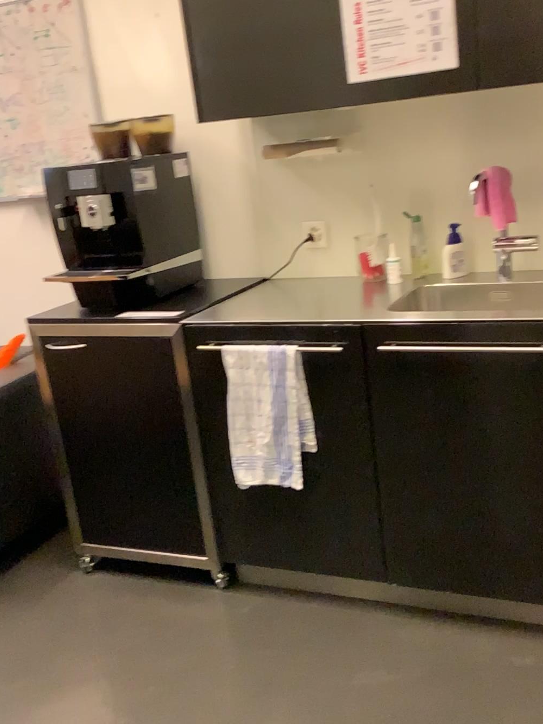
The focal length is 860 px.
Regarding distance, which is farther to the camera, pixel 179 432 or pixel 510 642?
pixel 179 432

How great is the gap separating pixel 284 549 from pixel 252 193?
121cm

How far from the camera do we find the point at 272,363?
237 centimetres

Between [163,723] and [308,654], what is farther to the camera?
[308,654]

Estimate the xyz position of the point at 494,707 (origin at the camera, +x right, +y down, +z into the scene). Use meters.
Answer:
(0.54, 0.84, 2.04)

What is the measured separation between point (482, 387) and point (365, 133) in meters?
1.00

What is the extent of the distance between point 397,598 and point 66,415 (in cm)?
121

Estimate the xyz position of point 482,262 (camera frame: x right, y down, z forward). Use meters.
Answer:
(0.66, -0.31, 2.65)

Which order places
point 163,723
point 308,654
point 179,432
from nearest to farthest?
point 163,723
point 308,654
point 179,432

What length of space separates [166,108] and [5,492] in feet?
4.73

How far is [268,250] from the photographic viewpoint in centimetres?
300

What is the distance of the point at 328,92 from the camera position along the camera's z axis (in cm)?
237

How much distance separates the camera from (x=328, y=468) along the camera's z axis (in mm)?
2429

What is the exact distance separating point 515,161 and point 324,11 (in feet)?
2.35

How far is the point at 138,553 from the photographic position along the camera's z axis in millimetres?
2870

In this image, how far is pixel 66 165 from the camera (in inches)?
112

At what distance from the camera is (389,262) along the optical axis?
9.13ft

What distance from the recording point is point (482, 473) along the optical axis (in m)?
2.23

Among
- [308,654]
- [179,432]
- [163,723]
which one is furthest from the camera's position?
[179,432]

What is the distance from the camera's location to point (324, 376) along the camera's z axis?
7.70ft

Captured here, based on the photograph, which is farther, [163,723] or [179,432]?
[179,432]

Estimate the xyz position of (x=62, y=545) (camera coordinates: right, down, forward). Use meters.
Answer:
(-0.78, 0.68, 3.23)

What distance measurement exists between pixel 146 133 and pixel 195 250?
431 mm
